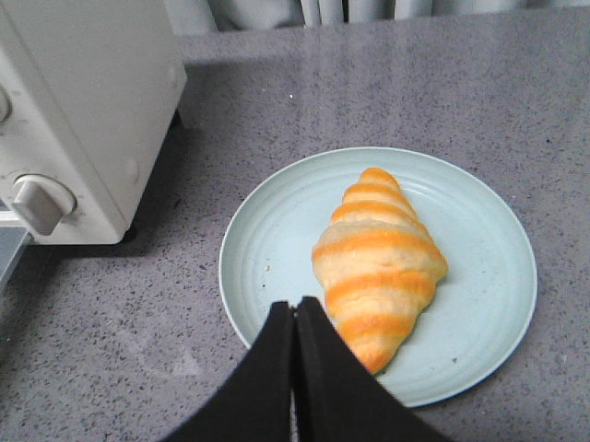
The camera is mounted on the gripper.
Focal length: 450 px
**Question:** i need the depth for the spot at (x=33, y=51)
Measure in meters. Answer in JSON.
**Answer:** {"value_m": 0.23}

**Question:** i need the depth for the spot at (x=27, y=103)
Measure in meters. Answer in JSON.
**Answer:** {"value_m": 0.23}

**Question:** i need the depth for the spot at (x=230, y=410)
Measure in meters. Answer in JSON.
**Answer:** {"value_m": 0.07}

